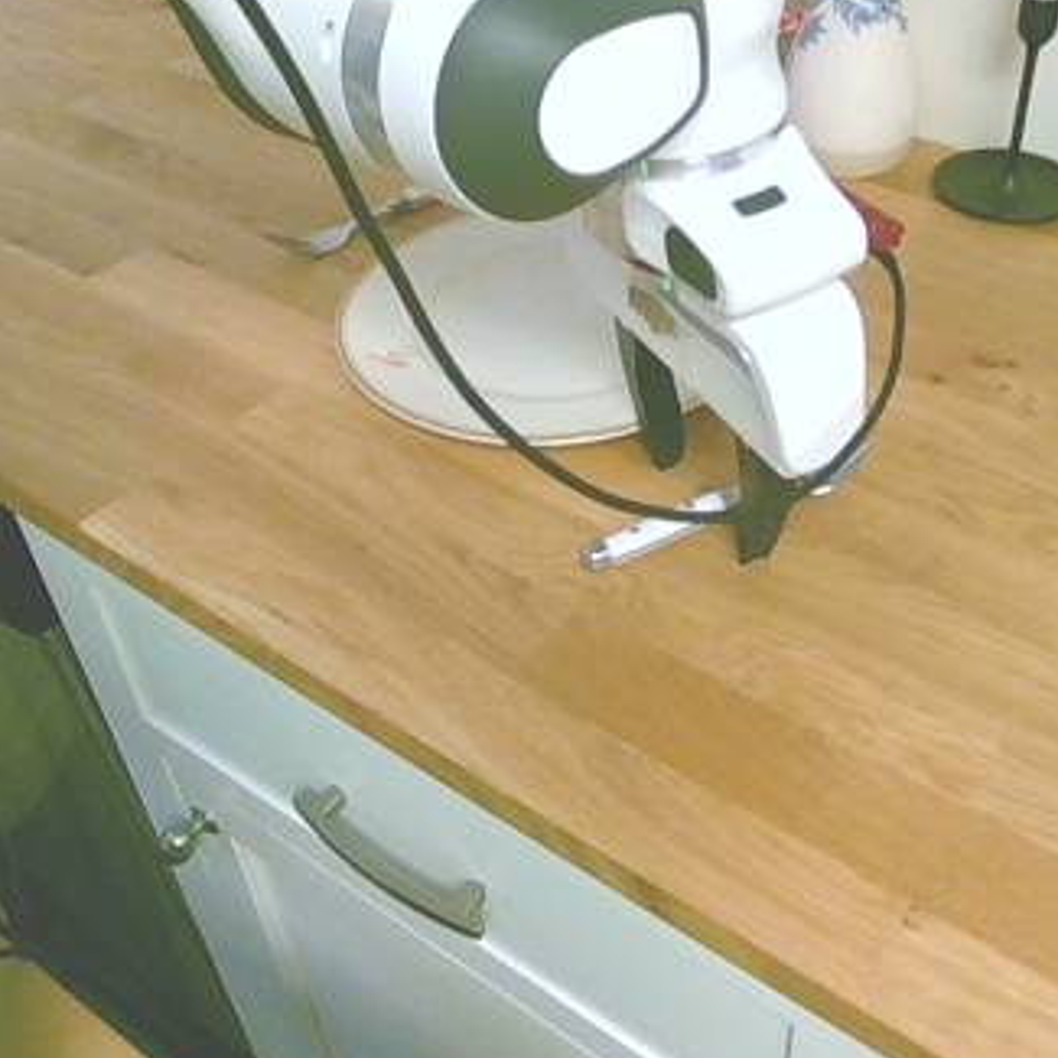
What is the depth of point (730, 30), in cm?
45.4
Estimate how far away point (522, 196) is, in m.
0.405
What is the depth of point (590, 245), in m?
0.614
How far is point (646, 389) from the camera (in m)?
0.645
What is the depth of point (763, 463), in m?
0.564
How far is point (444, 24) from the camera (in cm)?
38.3
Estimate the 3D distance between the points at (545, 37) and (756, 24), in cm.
11.0
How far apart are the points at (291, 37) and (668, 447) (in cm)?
31.3
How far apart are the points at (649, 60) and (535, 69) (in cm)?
4.3
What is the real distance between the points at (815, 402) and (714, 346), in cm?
5.6
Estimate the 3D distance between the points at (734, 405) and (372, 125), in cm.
19.5
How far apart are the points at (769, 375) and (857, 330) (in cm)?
4.1
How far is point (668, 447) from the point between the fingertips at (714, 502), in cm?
4.2
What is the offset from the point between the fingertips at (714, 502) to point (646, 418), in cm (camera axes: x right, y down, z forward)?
-3.5, -4.3, 0.8
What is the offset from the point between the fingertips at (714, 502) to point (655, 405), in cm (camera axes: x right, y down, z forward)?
-3.0, -5.0, -0.1
